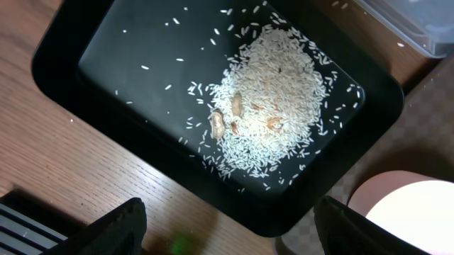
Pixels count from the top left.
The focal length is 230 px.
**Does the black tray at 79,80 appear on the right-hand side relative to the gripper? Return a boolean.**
false

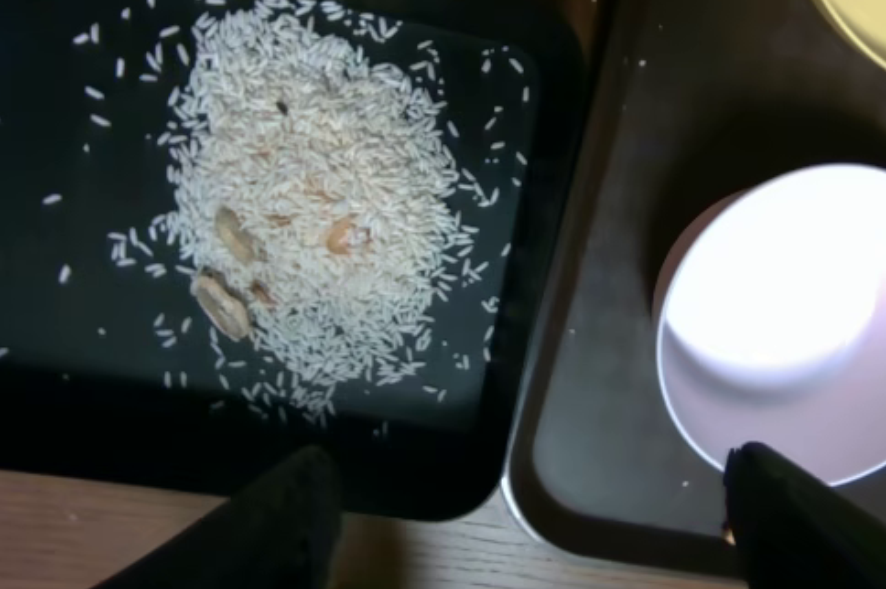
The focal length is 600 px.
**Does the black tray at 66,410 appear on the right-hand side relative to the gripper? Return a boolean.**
false

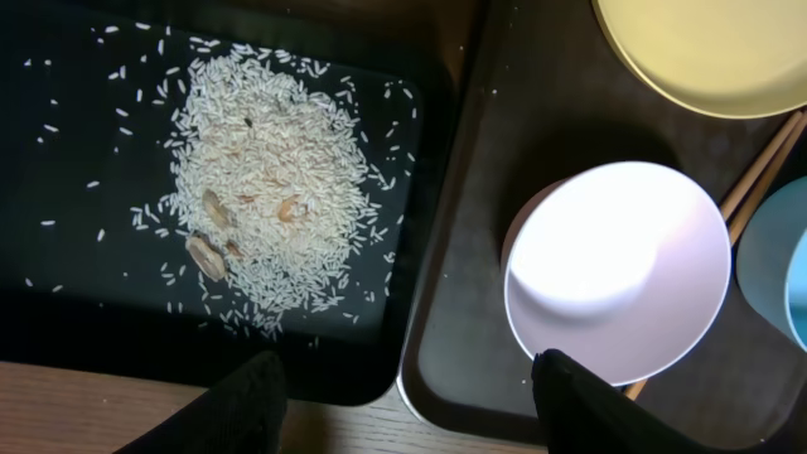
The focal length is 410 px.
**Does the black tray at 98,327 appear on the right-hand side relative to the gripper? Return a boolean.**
false

